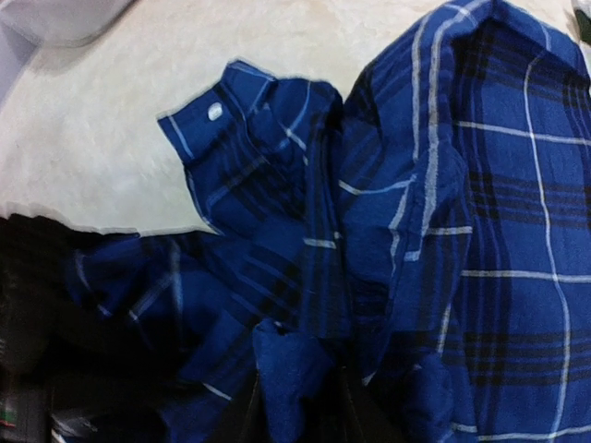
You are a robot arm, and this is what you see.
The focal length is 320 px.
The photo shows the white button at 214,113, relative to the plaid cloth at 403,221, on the left.
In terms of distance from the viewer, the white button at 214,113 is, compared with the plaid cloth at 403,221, farther.
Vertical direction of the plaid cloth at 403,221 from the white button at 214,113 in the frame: down
